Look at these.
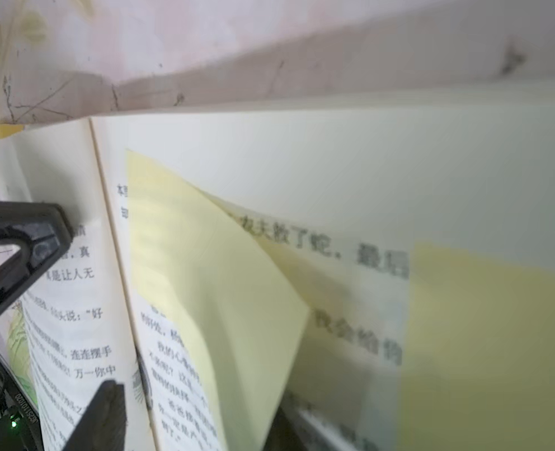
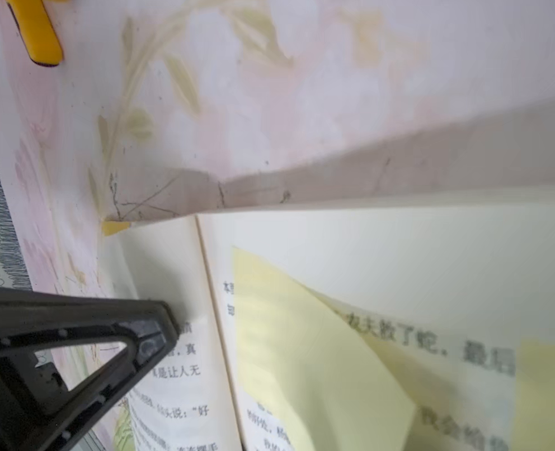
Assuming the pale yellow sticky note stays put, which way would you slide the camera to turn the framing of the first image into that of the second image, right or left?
Left

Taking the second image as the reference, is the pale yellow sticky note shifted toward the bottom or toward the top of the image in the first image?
Toward the top

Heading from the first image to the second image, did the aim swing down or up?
Up

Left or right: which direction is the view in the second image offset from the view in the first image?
Left

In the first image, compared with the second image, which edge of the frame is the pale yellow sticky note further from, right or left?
Right

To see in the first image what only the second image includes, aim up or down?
Up

